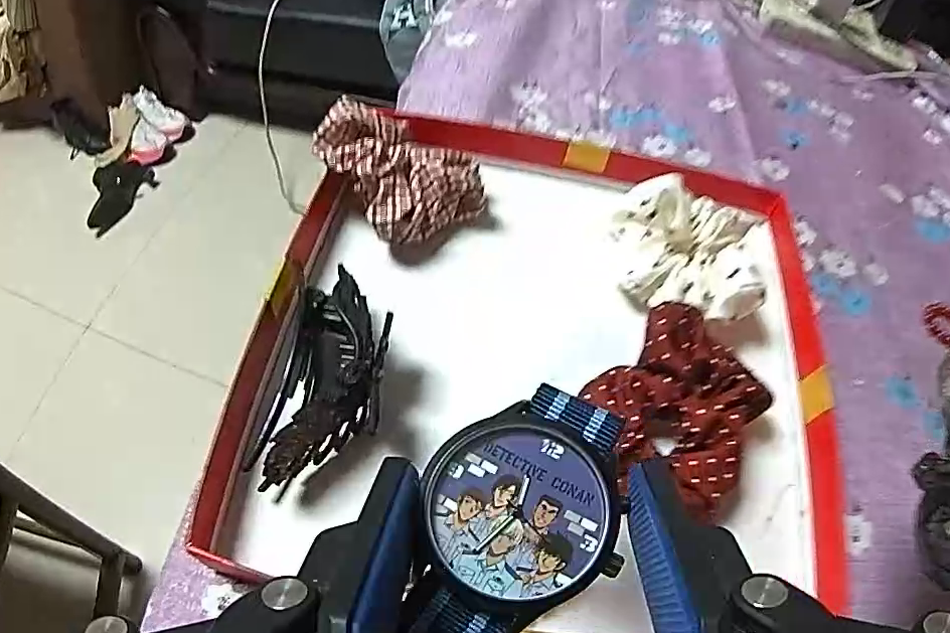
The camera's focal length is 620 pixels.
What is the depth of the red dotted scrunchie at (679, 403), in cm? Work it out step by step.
Real size ≈ 6.9 cm
Edges: (619, 365), (741, 472)
Size in pixels = √((741 − 619)² + (472 − 365)²) = 162 px
Distance = focal length × real size / size in pixels = 620 × 6.9 / 162 = 26.4 cm
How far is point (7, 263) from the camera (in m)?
1.16
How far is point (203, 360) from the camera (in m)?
1.10
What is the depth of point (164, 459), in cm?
97.7
